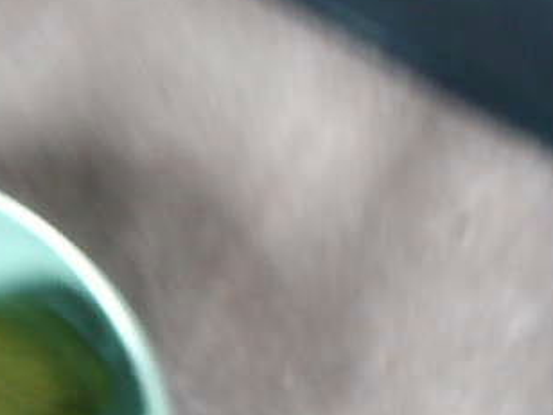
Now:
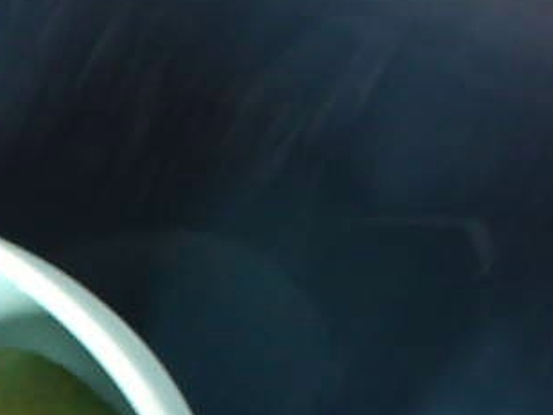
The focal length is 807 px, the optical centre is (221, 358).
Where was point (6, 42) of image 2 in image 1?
out of view
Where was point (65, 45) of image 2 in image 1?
out of view
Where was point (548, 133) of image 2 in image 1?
out of view
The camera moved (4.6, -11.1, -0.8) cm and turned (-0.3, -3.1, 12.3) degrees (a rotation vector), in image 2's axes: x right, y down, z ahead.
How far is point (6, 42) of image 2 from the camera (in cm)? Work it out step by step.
Same point in image 1: out of view, so can't triangulate
Depth by eye ~ 18.5 cm
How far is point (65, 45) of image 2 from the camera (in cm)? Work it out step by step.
Same point in image 1: out of view, so can't triangulate
Depth by eye ~ 18.3 cm
